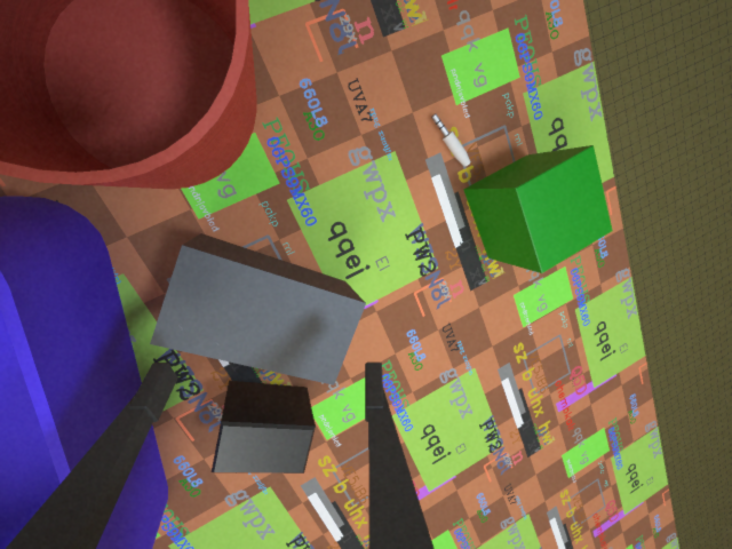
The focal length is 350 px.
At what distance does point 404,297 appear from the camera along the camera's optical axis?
225 millimetres

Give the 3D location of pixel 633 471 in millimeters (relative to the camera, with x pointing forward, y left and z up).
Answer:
(328, -249, -184)

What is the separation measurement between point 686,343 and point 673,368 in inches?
4.46

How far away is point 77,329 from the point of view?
139 mm

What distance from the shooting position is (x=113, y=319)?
0.560 ft

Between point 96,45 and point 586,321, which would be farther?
point 586,321

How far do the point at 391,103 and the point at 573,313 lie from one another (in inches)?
7.97

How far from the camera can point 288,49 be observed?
0.18m

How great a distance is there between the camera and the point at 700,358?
1450mm

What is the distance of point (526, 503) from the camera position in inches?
11.73

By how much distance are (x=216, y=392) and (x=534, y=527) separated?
0.976 ft

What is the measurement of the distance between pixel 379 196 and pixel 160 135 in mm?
114

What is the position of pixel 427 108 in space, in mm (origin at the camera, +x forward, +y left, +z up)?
(203, -35, 96)

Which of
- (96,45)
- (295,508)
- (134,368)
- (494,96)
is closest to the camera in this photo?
(96,45)

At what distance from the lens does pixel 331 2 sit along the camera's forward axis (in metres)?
0.18

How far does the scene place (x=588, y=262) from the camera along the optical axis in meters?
0.26

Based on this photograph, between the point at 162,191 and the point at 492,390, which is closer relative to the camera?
the point at 162,191
